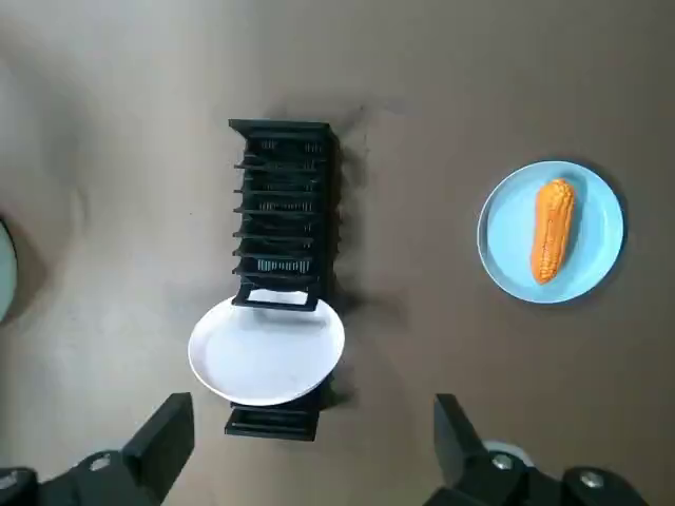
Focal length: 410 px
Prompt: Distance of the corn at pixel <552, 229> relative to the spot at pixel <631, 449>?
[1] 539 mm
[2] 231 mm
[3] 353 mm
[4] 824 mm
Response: 3

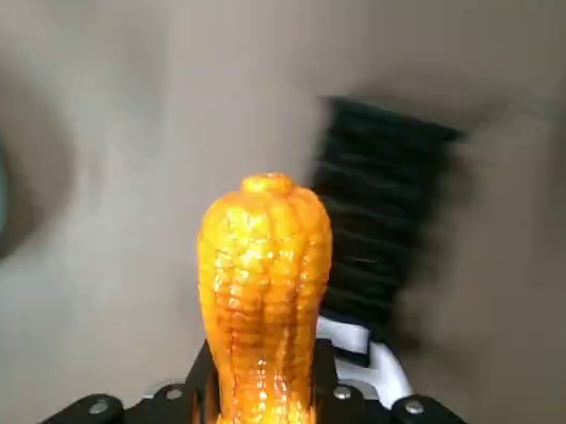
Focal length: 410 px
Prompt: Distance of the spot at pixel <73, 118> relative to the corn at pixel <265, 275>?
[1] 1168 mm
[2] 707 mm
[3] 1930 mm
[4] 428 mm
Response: 4

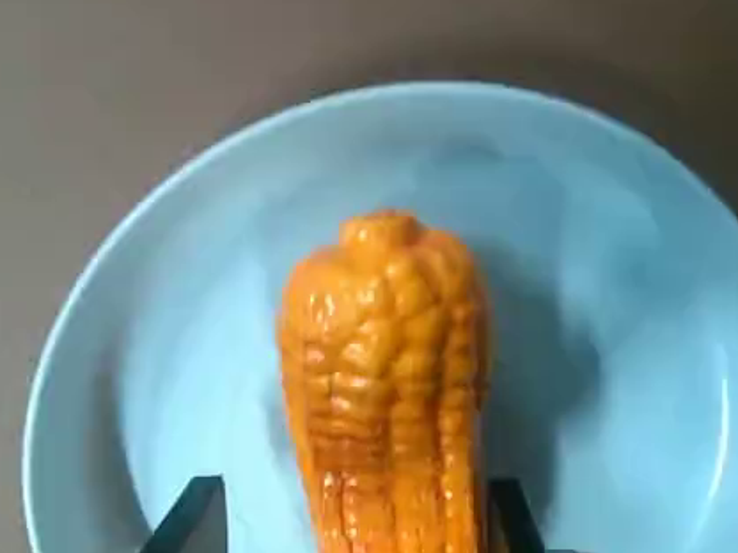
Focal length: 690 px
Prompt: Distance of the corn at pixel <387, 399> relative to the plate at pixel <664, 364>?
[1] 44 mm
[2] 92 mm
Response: 2

